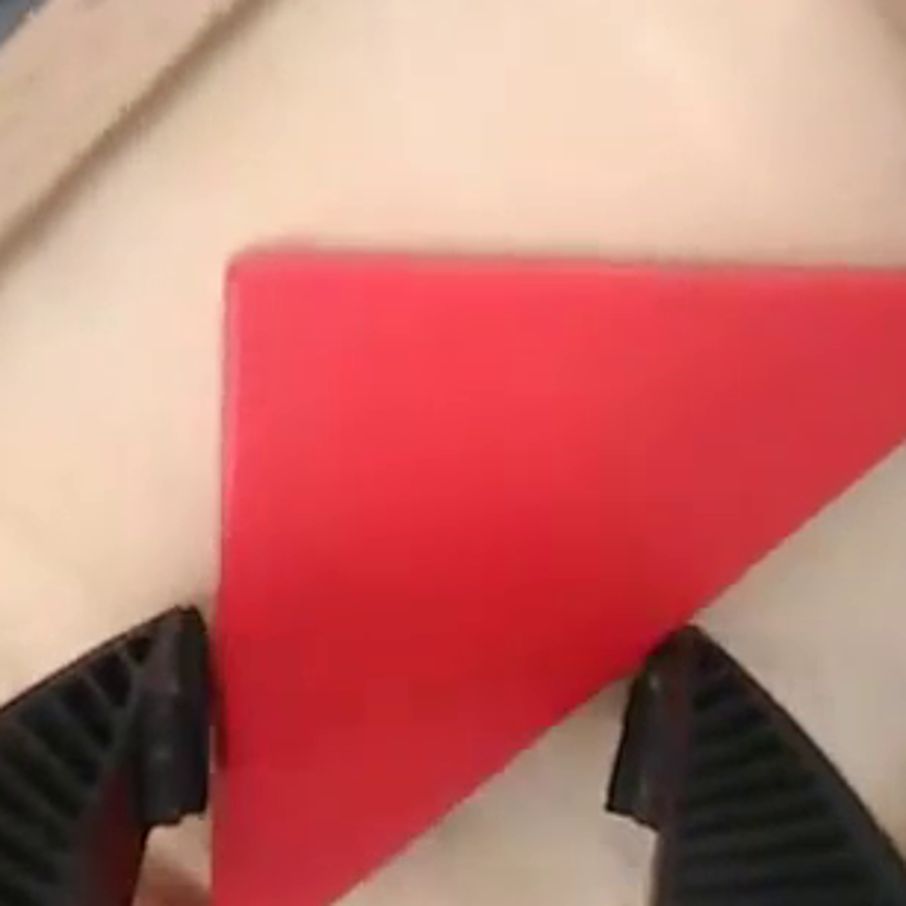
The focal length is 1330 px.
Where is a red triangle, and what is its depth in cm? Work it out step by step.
Location: (500, 470)
Edges: (333, 258), (647, 645)
Span in pixels = √((647 - 333)² + (645 - 258)²) = 498 px
True span ≈ 4.7 cm
Depth = focal length · true span / span in pixels = 1330 · 4.7 / 498 = 12.6 cm
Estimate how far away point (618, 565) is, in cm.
12.2
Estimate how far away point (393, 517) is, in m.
0.121
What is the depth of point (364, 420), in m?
0.121
